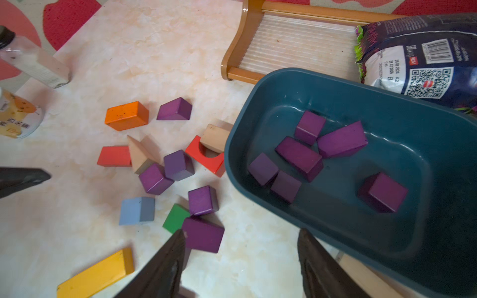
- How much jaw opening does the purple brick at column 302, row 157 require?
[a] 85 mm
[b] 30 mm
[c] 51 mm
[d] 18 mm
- b
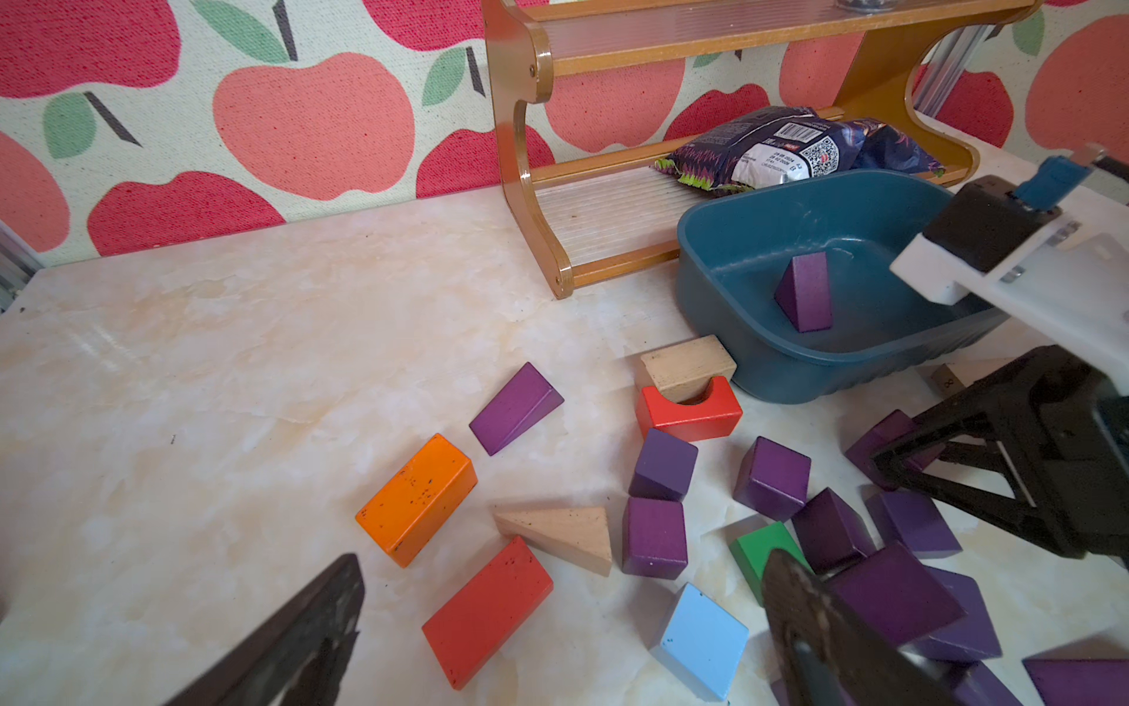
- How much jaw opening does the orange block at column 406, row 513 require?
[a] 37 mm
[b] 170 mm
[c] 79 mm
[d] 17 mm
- a
